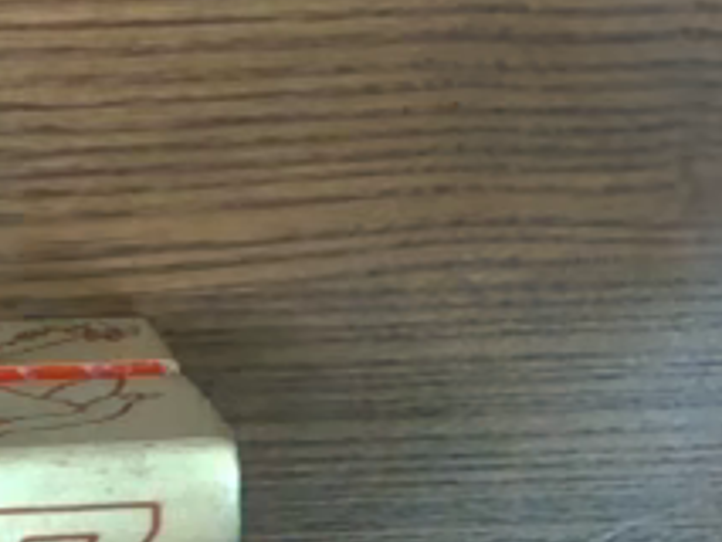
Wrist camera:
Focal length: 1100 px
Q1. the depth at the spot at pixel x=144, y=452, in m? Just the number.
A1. 0.091

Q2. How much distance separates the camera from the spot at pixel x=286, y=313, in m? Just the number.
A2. 0.158

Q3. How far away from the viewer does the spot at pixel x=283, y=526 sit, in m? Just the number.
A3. 0.162

